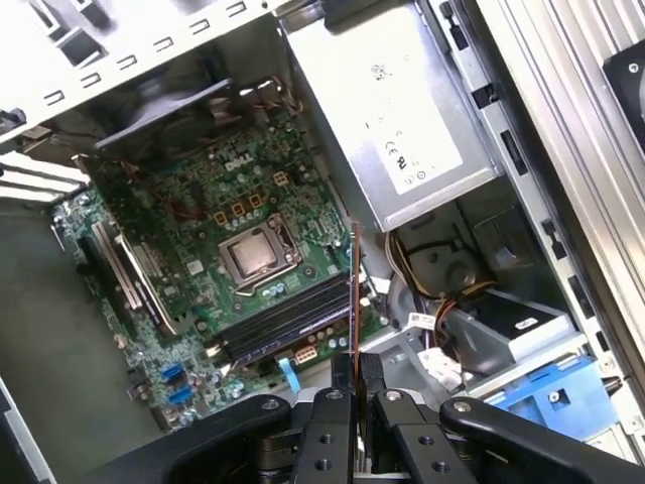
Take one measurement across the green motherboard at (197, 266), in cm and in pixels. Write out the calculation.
Actual span ≈ 24.3 cm
Edge pixels: (102, 309), (335, 205)
Span in the image = √((335 − 102)² + (309 − 205)²) = 255 px
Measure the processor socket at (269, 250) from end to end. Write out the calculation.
Actual span ≈ 6.7 cm
Edge pixels: (229, 273), (292, 238)
Span in the image = √((292 − 229)² + (273 − 238)²) = 72 px
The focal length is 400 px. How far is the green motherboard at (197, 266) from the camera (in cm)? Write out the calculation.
Distance = focal length × actual span ÷ span in the image = 400 × 24.3 ÷ 255 = 38.1 cm
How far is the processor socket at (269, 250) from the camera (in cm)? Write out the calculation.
Distance = focal length × actual span ÷ span in the image = 400 × 6.7 ÷ 72 = 37.2 cm
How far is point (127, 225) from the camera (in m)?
0.315
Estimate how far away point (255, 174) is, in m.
0.375
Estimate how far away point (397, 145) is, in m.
0.233
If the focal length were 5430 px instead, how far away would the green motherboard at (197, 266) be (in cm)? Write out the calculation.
Distance = focal length × actual span ÷ span in the image = 5430 × 24.3 ÷ 255 = 517.4 cm
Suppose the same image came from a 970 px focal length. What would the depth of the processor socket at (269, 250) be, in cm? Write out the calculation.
Distance = focal length × actual span ÷ span in the image = 970 × 6.7 ÷ 72 = 90.3 cm
